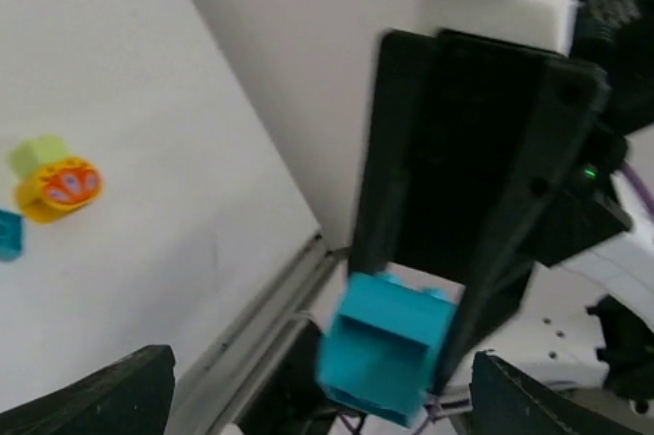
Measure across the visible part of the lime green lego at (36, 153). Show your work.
Real size ≈ 4.3 cm
Edges: (12, 166), (63, 141)
Size in pixels = √((63 - 12)² + (166 - 141)²) = 57 px
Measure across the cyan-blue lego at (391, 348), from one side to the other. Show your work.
Real size ≈ 3.6 cm
Edges: (330, 328), (434, 362)
Size in pixels = √((434 - 330)² + (362 - 328)²) = 109 px
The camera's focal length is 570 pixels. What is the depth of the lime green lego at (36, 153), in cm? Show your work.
Distance from the camera = focal length · real size / size in pixels = 570 · 4.3 / 57 = 43.0 cm
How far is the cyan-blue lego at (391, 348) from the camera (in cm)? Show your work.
Distance from the camera = focal length · real size / size in pixels = 570 · 3.6 / 109 = 18.8 cm
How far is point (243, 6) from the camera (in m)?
0.746
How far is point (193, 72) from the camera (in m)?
0.681
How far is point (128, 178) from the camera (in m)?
0.547
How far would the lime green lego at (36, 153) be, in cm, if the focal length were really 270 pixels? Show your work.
Distance from the camera = focal length · real size / size in pixels = 270 · 4.3 / 57 = 20.4 cm
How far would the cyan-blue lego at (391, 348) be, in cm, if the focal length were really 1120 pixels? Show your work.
Distance from the camera = focal length · real size / size in pixels = 1120 · 3.6 / 109 = 37.0 cm
